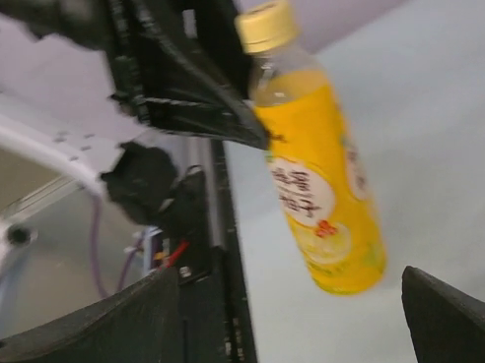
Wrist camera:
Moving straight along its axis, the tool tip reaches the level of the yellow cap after 5.0 in.
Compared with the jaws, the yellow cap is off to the left.
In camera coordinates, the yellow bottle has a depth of 9.5 in.
